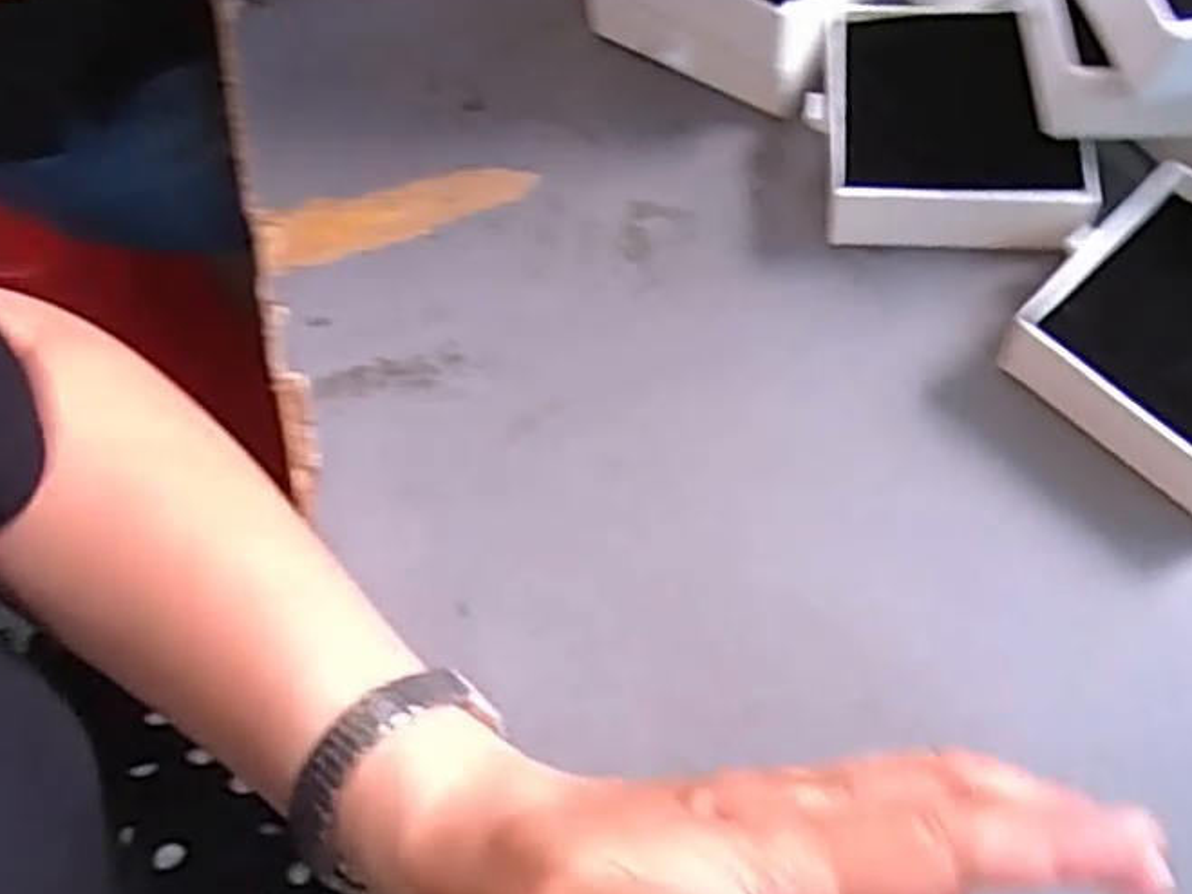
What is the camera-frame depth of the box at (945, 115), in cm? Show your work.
Opposite edges: (827, 153), (1094, 155)
Physical span parallel to the image plane ≈ 9.6 cm
Span in the image = sqrt((1094 - 827)^2 + (155 - 153)^2) = 267 px
Focal length ≈ 1100 px
Depth = focal length * physical span / span in the image = 1100 * 9.6 / 267 = 39.6 cm
